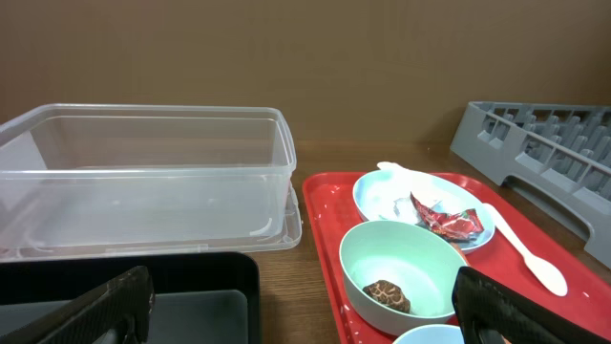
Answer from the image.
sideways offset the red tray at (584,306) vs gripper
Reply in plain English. Lining my fingers up with the red tray takes a sideways move of 28.4 centimetres right.
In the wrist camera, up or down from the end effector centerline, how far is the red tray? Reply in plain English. In tool coordinates, the vertical delta from the gripper's pointing axis to the red tray is 18.7 centimetres down.
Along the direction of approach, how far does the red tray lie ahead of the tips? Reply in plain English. The along-axis distance from the fingertips to the red tray works out to 15.1 centimetres.
